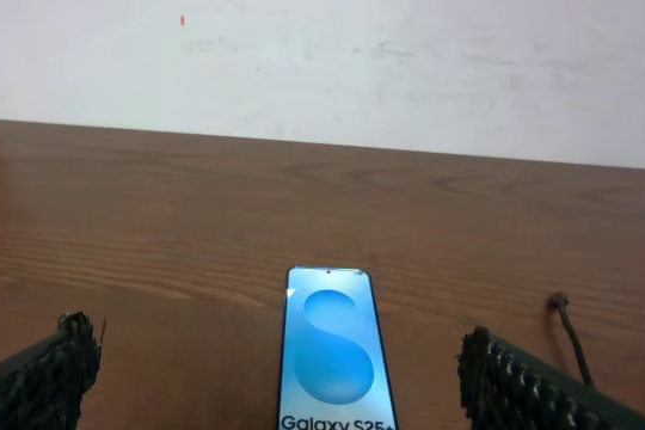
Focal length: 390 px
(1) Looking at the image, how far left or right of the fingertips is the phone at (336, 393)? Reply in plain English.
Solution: Approximately 3.8 centimeters right.
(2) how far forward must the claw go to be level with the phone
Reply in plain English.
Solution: Approximately 10.4 centimeters.
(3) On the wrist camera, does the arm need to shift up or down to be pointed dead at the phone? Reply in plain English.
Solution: Move down in the image.
